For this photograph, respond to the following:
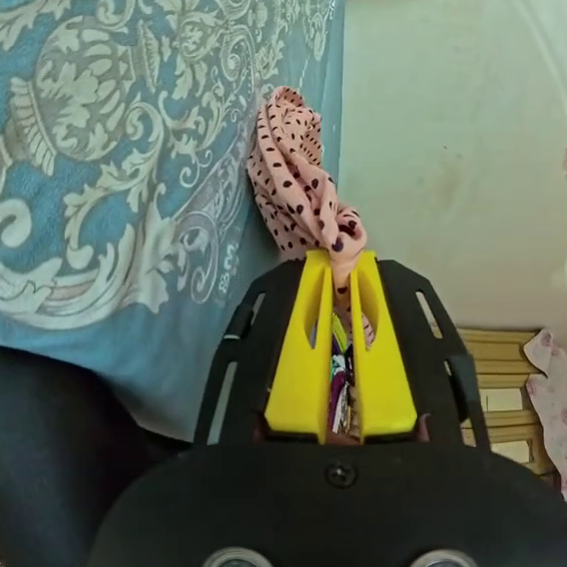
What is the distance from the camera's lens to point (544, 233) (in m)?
1.055

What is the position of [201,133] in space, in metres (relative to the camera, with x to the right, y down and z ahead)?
(-0.078, -0.131, 0.226)

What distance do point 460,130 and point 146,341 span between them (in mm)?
1212

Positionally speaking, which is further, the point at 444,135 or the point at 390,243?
the point at 390,243

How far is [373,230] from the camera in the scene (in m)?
1.395

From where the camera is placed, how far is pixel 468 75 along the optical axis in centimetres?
67.1

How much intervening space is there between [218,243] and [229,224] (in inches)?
1.24

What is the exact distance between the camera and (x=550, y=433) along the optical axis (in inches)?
47.00

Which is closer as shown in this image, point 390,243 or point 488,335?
point 390,243

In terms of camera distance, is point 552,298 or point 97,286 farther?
point 552,298

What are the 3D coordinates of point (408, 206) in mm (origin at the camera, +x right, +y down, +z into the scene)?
(597, -373, 1221)

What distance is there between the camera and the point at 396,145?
0.996 m

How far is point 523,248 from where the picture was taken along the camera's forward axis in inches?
46.41

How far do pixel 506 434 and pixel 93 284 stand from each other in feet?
7.512

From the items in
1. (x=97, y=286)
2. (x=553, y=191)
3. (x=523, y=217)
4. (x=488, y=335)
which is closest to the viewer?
(x=97, y=286)

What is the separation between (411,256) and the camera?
1.482 metres

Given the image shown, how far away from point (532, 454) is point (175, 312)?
7.699ft

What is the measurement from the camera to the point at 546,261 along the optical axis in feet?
3.879

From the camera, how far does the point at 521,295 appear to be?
1478mm

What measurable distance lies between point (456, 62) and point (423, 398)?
44.63 inches

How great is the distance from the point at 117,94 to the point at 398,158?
116.3 centimetres

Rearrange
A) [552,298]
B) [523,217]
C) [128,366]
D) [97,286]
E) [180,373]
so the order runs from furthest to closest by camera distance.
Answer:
[552,298] → [523,217] → [180,373] → [128,366] → [97,286]

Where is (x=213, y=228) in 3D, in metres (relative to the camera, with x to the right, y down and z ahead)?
(-0.073, -0.055, 0.281)
